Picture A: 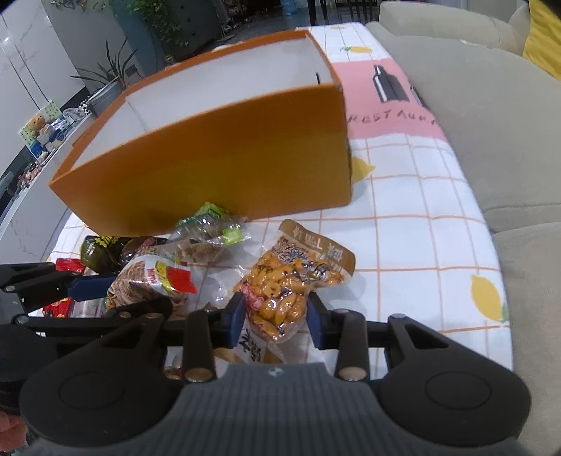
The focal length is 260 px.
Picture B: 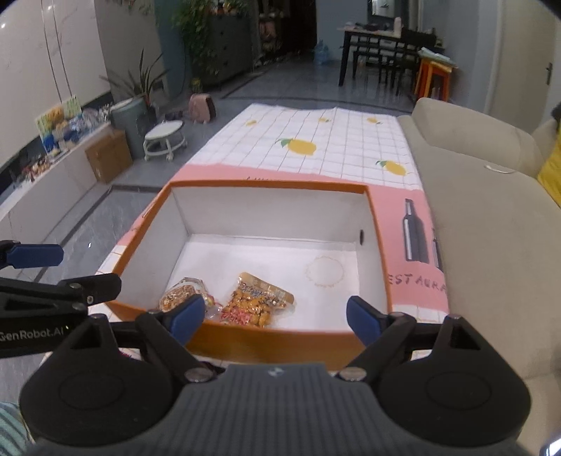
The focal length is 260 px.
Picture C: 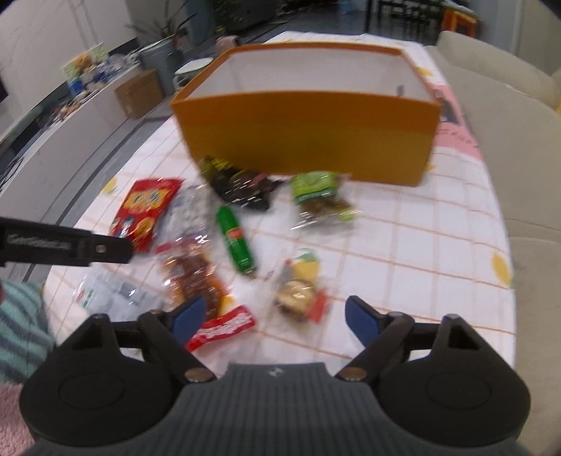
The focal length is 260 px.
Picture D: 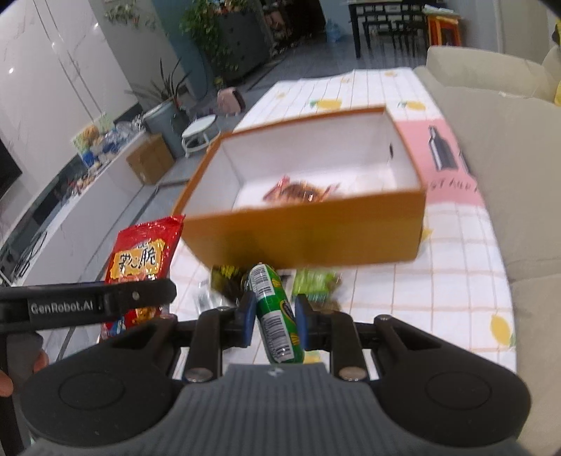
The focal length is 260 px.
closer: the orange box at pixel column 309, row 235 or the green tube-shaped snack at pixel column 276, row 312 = the green tube-shaped snack
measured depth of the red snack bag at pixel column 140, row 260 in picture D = 18.2 centimetres
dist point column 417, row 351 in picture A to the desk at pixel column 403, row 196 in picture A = 18.2 centimetres
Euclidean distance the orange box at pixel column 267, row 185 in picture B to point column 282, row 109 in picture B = 66.7 centimetres
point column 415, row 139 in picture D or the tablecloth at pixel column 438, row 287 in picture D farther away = point column 415, row 139 in picture D
